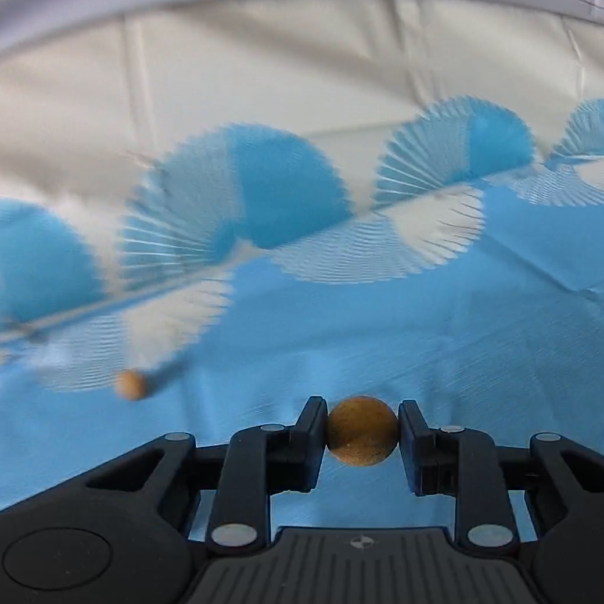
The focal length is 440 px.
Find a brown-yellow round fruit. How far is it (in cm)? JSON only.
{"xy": [362, 428], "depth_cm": 12.5}
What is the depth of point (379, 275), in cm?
41.1
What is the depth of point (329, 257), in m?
0.443
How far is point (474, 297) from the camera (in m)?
0.362
